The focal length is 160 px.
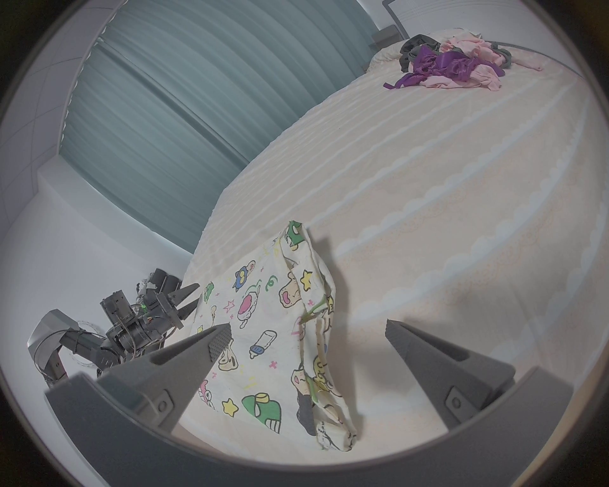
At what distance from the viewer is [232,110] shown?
3.473 ft

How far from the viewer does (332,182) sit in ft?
0.900

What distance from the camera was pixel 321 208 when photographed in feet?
0.841

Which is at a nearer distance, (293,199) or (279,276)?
(279,276)

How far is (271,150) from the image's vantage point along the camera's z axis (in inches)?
32.79

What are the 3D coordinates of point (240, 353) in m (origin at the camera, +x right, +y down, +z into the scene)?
(-0.072, 0.123, 0.158)

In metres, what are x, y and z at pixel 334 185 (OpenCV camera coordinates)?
(0.051, -0.098, 0.265)

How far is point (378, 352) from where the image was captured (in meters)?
0.108

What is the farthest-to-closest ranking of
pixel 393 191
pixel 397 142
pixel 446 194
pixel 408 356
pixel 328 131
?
1. pixel 328 131
2. pixel 397 142
3. pixel 393 191
4. pixel 446 194
5. pixel 408 356

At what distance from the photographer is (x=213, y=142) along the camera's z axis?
121.4 cm

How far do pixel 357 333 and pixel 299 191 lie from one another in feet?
0.935

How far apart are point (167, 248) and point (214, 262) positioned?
2064mm

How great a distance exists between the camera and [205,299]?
29.0 centimetres

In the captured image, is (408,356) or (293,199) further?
(293,199)

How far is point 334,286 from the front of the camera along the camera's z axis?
0.478 ft

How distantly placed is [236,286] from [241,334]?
0.286 feet

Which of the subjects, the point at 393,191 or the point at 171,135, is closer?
the point at 393,191

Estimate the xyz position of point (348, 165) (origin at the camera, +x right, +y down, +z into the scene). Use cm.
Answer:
(7.9, -14.0, 27.2)

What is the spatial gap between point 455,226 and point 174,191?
211.5cm

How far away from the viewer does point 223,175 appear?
145.7cm

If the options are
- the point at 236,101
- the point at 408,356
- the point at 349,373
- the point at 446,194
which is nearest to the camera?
the point at 408,356

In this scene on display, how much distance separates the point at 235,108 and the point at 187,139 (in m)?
0.529

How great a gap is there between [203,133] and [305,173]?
4.693 feet
